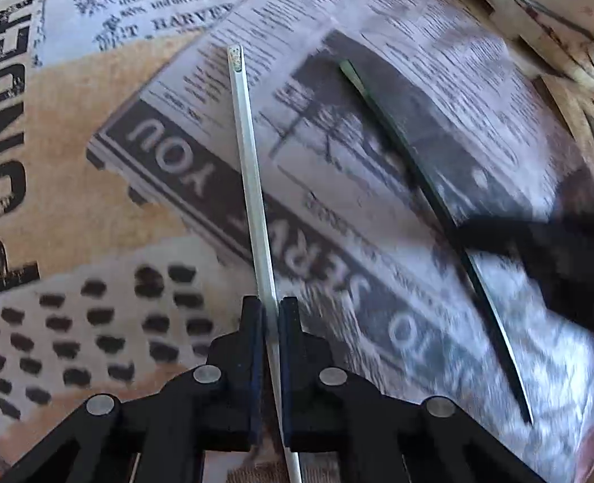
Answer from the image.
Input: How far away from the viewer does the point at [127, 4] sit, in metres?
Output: Approximately 0.15 metres.
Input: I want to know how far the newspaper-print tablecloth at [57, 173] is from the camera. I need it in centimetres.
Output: I'd estimate 12 centimetres.
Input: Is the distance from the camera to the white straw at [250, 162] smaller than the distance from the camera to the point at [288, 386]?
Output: no
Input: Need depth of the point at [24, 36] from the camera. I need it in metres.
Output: Looks like 0.12 metres.
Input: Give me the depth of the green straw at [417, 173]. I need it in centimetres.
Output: The green straw at [417, 173] sits about 16 centimetres away.
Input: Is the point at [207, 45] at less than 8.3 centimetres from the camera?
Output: no
